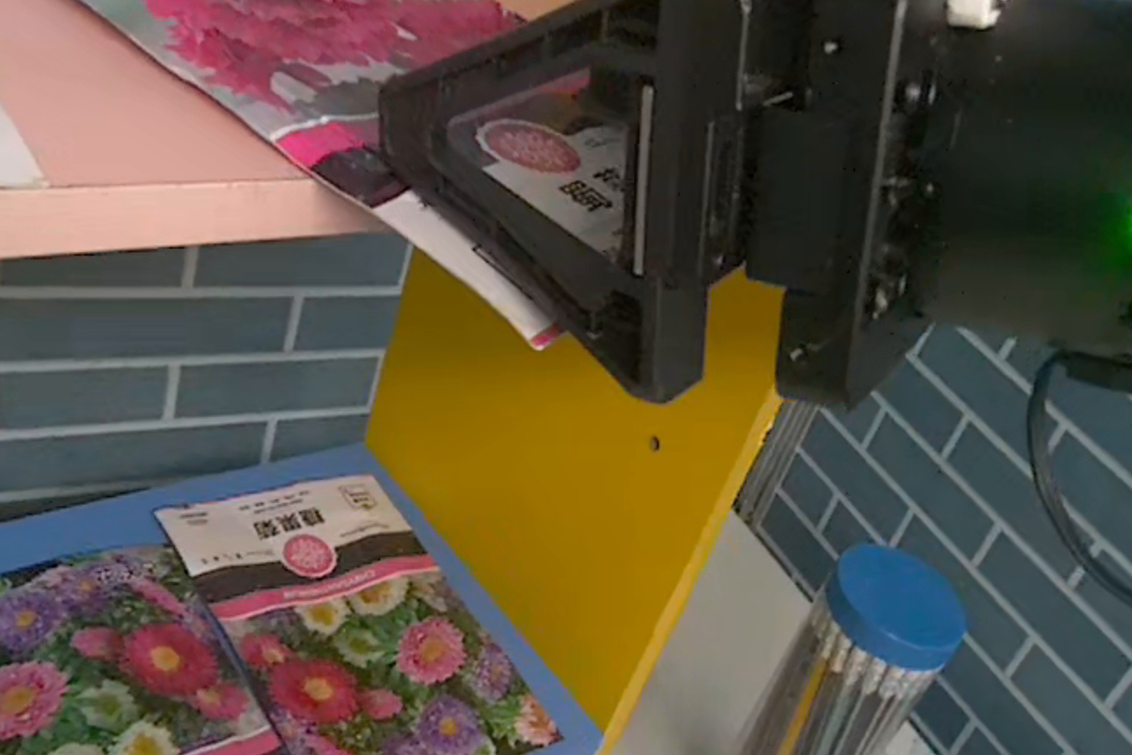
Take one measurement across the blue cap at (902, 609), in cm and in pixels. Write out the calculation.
True span ≈ 6.8 cm
Edges: (831, 574), (963, 640)
Apparent span = √((963 − 831)² + (640 − 574)²) = 148 px
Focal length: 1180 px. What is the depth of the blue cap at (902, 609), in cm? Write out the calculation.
Depth = focal length × true span ÷ apparent span = 1180 × 6.8 ÷ 148 = 54.2 cm
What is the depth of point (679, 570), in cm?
46.8
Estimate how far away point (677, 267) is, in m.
0.193
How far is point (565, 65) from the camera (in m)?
0.204
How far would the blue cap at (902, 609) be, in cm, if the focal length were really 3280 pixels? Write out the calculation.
Depth = focal length × true span ÷ apparent span = 3280 × 6.8 ÷ 148 = 150.7 cm
